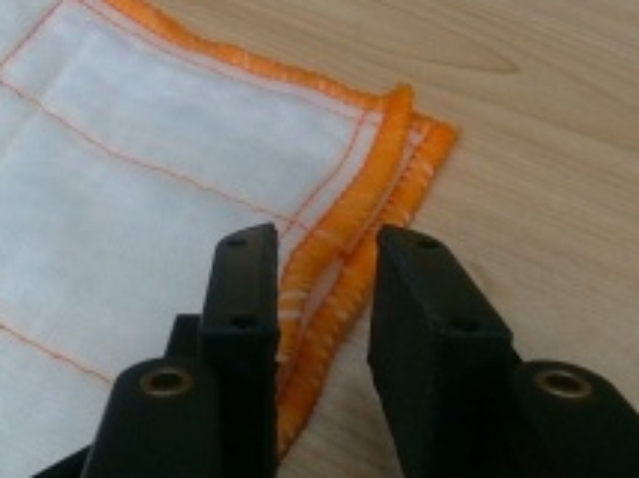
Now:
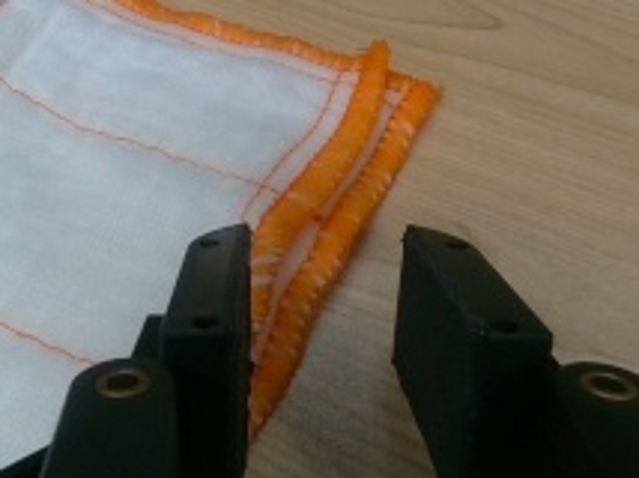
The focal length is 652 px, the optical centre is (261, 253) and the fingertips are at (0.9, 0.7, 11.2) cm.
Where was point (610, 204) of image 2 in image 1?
[615, 250]
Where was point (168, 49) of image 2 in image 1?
[199, 79]
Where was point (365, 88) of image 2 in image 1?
[389, 129]
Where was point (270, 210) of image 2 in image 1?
[299, 247]
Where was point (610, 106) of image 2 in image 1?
[617, 154]
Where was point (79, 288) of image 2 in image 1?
[113, 314]
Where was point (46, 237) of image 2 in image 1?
[82, 263]
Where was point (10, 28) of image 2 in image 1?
[46, 52]
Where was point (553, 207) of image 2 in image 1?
[562, 251]
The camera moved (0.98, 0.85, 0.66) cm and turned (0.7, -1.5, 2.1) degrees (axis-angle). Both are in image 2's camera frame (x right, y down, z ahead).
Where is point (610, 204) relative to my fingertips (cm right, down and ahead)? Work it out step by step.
In image 1: (615, 250)
Lens distortion: small
With the camera's turn undone = (615, 250) rotated by (-0.7, 1.5, -2.1) degrees = (637, 245)
Shift in y = 245 - 204 = 41 px
Pixels from centre = 245 - 253 = -8 px
Depth = (focal length × move down - pixels from centre × move ahead) / shift = (652 × 0.85 - (-8) × 0.66) / 41 = (554.2 - (-5.28)) / 41 = 559.48 / 41 = 13.6 cm
Right of the camera = (x - centre x) × depth / focal length = (610 - 261) × 13.6 / 652 = 7.3 cm
Down from the camera = (y - centre y) × depth / focal length = (204 - 253) × 13.6 / 652 = -1.0 cm
Offset = (right, down, depth) - fingertips = (7.3, -1.0, 13.6) - (0.9, 0.7, 11.2) = (6.4, -1.7, 2.4) cm
Between the fingers? no
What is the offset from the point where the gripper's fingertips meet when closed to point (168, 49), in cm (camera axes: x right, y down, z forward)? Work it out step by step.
In image 1: (199, 79)
Lens distortion: small
With the camera's turn undone = (199, 79) rotated by (-0.7, 1.5, -2.1) degrees = (210, 90)
Shift in x = 210 - 168 = 42 px
Pixels from centre = 210 - 261 = -51 px
Depth = (focal length × move right - pixels from centre × move ahead) / shift = (652 × 0.98 - (-51) × 0.66) / 42 = (638.96 - (-33.66)) / 42 = 672.62 / 42 = 16.0 cm
Right of the camera = (x - centre x) × depth / focal length = (168 - 261) × 16.0 / 652 = -2.3 cm
Down from the camera = (y - centre y) × depth / focal length = (49 - 253) × 16.0 / 652 = -5.0 cm
Offset = (right, down, depth) - fingertips = (-2.3, -5.0, 16.0) - (0.9, 0.7, 11.2) = (-3.2, -5.7, 4.8) cm
Between the fingers? no
